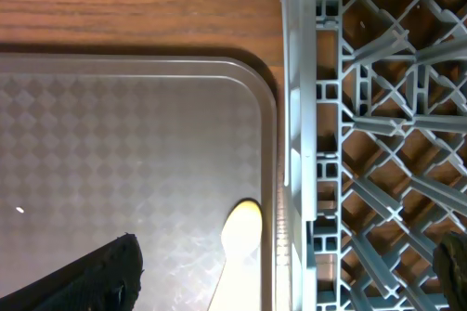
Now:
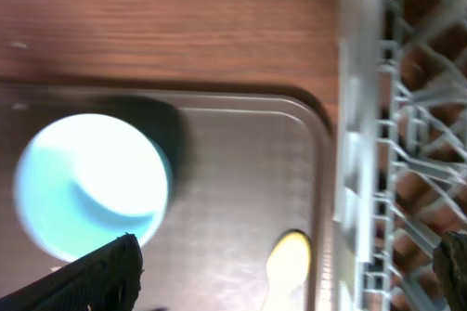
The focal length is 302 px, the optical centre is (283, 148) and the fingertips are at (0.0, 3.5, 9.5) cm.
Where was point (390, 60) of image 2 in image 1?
[335, 17]
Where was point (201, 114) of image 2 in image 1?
[138, 82]
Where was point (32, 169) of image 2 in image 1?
out of view
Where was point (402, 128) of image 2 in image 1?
[348, 87]
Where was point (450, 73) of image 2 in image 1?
[394, 30]
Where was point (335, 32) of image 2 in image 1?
out of view
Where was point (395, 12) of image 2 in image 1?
out of view
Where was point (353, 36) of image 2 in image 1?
out of view
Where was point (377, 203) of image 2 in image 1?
[326, 165]
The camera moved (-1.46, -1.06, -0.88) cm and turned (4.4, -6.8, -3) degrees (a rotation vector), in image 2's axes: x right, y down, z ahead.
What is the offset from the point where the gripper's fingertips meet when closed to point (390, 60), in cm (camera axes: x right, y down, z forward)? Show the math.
In image 1: (335, 17)
Lens distortion: small
With the camera's turn undone = (335, 17) rotated by (-4.4, 6.8, 3) degrees = (377, 44)
Parallax in y = 44 - 60 = -16 px
Pixels from centre = 44 - 148 = -104 px
Depth = (focal length * move down - pixels from centre * move ahead) / parallax = (302 * (-1.06) - (-104) * (-0.88)) / (-16) = (-320.12 - 91.52) / (-16) = -411.64 / (-16) = 25.7 cm
Right of the camera = (x - centre x) * depth / focal length = (390 - 283) * 25.7 / 302 = 9.1 cm
Down from the camera = (y - centre y) * depth / focal length = (60 - 148) * 25.7 / 302 = -7.5 cm
Offset = (right, down, depth) - fingertips = (9.1, -7.5, 25.7) - (0.0, 3.5, 9.5) = (9.1, -11.0, 16.2) cm
Between the fingers? no
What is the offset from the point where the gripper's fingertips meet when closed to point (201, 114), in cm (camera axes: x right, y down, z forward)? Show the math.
In image 1: (138, 82)
Lens distortion: small, but the shift is too small to rely on once the turn is undone
Depth: about 28.1 cm
Right of the camera = (x - centre x) * depth / focal length = (201 - 283) * 28.1 / 302 = -7.6 cm
Down from the camera = (y - centre y) * depth / focal length = (114 - 148) * 28.1 / 302 = -3.2 cm
Offset = (right, down, depth) - fingertips = (-7.6, -3.2, 28.1) - (0.0, 3.5, 9.5) = (-7.6, -6.7, 18.6) cm
Between the fingers? no
